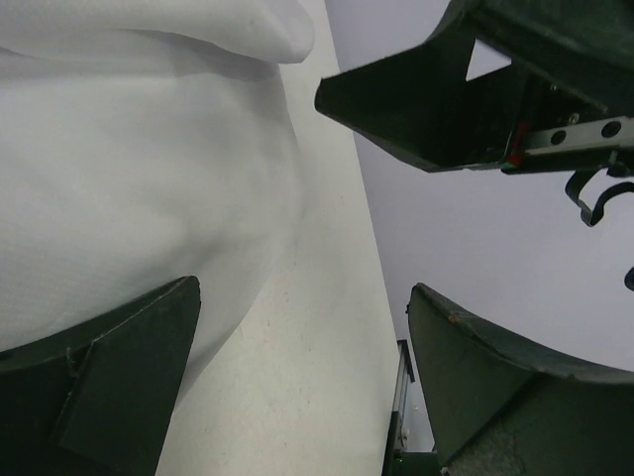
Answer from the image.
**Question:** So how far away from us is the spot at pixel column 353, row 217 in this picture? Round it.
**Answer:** 54 centimeters

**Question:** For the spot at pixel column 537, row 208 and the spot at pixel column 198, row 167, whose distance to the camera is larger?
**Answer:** The spot at pixel column 537, row 208

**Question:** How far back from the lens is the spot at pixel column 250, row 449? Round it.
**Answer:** 21 centimeters

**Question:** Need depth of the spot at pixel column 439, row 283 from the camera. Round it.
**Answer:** 74 centimeters

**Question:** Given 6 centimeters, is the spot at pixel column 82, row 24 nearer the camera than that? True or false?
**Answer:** False

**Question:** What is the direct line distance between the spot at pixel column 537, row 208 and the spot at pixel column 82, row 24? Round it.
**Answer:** 70 centimeters

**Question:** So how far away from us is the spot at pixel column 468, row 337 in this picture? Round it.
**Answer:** 9 centimeters

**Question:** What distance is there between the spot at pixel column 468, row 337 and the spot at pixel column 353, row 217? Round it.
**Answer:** 45 centimeters

